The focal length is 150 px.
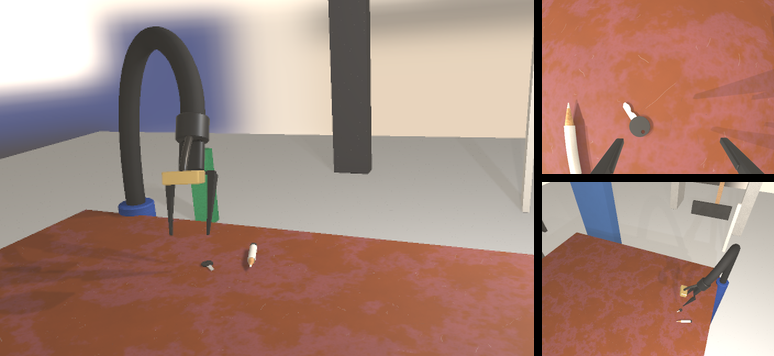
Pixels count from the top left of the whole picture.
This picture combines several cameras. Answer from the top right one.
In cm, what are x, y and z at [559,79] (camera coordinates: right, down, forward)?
(-13.3, -0.9, 16.8)

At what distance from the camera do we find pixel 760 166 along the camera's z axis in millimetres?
131

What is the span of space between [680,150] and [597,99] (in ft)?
0.353

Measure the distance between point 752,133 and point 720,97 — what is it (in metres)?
0.061

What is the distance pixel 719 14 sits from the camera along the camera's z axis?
0.183 metres

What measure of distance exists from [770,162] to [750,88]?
0.102 meters

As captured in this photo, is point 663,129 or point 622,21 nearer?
point 663,129

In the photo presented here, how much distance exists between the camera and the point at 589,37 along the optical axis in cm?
18.1

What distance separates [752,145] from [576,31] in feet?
0.919

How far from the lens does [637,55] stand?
17.0 centimetres

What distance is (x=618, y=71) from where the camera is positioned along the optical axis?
0.546ft

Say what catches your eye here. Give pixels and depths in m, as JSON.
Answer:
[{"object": "key", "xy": [637, 122], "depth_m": 0.149}, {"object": "marker", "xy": [571, 143], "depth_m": 0.136}]

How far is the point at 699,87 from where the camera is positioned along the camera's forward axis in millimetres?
158

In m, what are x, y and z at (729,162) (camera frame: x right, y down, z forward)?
(0.080, 0.084, 0.136)

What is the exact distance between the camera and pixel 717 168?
0.136m

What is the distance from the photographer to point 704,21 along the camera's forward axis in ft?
0.590
